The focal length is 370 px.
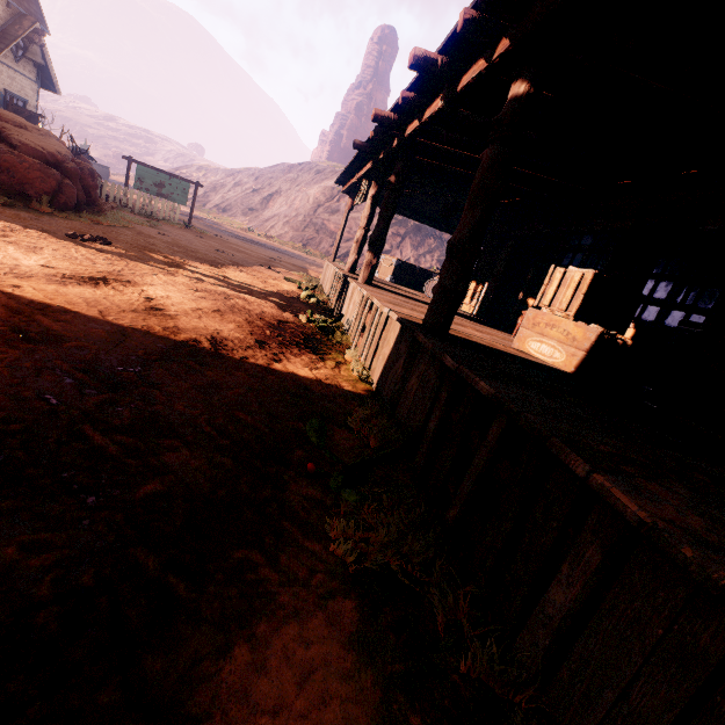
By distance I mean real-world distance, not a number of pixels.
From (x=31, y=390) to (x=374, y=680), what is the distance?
2.59 meters

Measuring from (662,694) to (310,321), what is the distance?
581 cm

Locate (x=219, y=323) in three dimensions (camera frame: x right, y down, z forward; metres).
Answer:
(-1.99, -0.56, 5.14)

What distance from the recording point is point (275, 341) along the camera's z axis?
516 cm

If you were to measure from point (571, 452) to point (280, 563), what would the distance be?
4.61 ft

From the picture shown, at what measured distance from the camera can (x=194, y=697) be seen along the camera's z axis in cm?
119

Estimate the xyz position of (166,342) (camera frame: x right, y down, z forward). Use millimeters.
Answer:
(-2045, -210, 3846)

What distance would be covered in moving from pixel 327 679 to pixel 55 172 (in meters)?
12.7

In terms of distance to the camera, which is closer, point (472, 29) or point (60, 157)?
point (472, 29)

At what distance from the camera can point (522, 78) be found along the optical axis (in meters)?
3.18

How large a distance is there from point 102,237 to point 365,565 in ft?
31.2

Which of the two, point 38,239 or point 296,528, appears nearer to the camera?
point 296,528

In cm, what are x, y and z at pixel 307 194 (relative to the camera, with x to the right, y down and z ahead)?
(-744, -2289, 5011)

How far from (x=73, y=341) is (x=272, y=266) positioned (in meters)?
12.1

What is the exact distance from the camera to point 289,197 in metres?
52.4

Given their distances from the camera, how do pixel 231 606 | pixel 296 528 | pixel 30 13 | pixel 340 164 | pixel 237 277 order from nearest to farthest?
pixel 231 606
pixel 296 528
pixel 237 277
pixel 30 13
pixel 340 164

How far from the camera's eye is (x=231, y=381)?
11.4 feet

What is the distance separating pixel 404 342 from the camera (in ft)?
13.1

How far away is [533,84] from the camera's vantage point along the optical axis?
3159mm

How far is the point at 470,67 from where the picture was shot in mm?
3719

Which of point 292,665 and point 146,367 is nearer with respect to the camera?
point 292,665

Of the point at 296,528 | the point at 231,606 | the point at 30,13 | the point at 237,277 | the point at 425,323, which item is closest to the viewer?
the point at 231,606

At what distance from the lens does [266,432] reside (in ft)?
9.21
